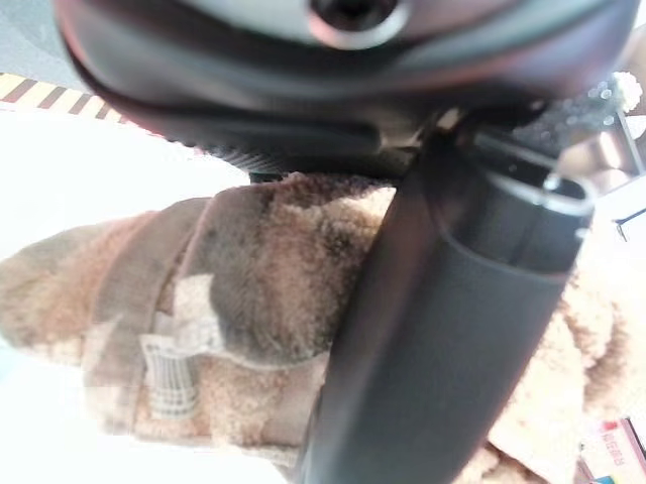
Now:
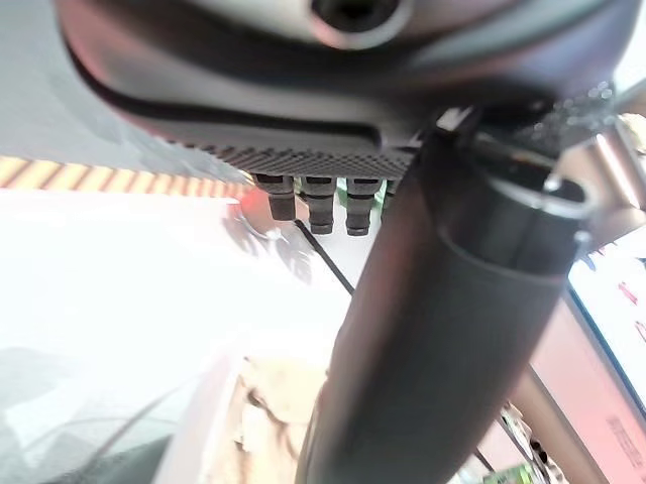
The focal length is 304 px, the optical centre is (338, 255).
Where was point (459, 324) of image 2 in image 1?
on the gripper
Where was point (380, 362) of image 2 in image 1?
on the gripper
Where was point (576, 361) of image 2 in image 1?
hidden
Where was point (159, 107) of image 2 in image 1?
on the gripper
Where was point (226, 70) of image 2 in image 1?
on the gripper
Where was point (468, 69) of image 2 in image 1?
on the gripper
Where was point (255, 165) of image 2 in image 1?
on the gripper
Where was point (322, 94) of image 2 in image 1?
on the gripper
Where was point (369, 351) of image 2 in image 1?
on the gripper
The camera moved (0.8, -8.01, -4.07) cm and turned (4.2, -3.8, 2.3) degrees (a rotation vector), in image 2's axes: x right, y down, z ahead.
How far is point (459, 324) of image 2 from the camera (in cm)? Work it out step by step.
Same point in image 1: it moves with the camera, so can't triangulate
Depth ≈ 5.3 cm
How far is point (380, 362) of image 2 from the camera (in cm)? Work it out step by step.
Same point in image 1: it moves with the camera, so can't triangulate
Depth ≈ 6.0 cm
